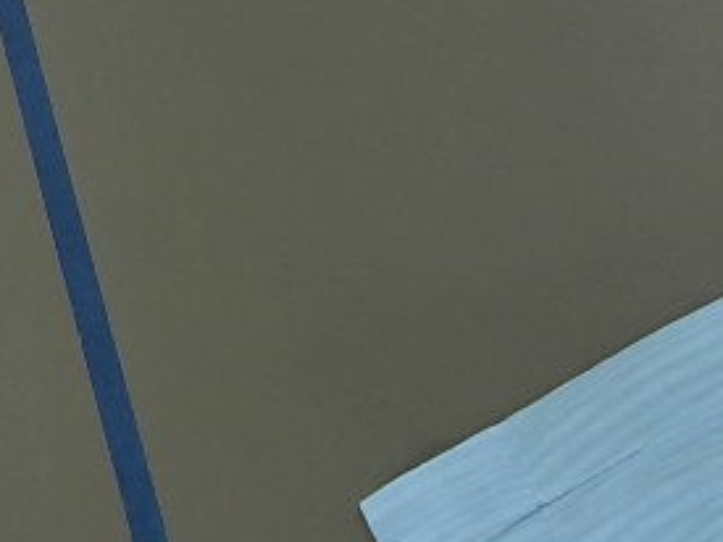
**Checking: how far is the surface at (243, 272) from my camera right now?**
0.374 metres

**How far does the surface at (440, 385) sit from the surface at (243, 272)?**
0.068 metres

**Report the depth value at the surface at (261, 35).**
0.389 metres

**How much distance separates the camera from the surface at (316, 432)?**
0.366 metres

